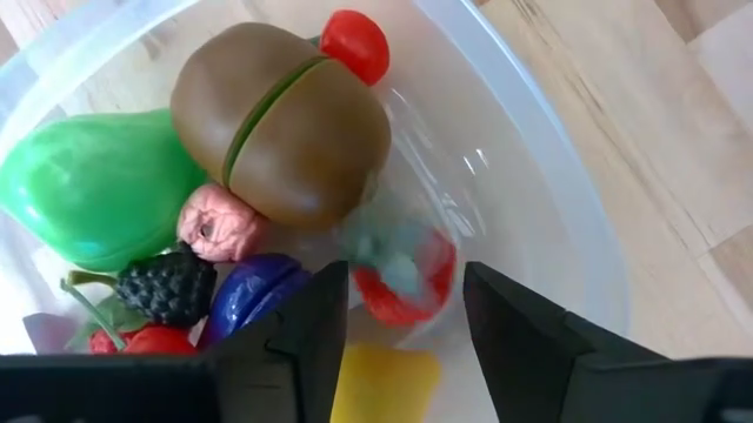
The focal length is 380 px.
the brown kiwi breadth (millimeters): 60
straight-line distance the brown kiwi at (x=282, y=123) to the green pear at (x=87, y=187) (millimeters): 56
